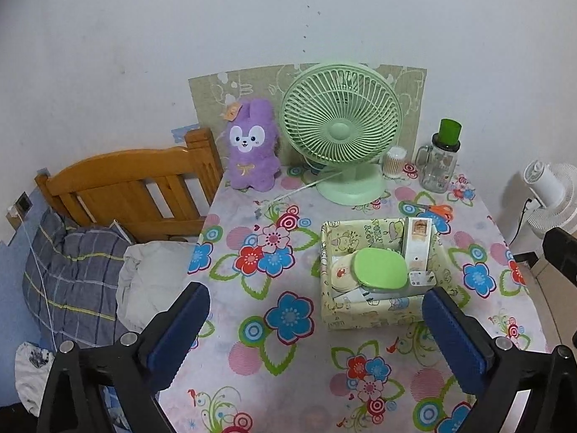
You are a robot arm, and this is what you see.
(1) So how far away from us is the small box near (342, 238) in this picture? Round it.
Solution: 44 centimetres.
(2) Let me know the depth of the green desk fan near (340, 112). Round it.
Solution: 39 centimetres.
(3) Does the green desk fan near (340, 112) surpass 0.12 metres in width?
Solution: Yes.
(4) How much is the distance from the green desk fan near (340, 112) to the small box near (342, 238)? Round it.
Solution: 21 centimetres.
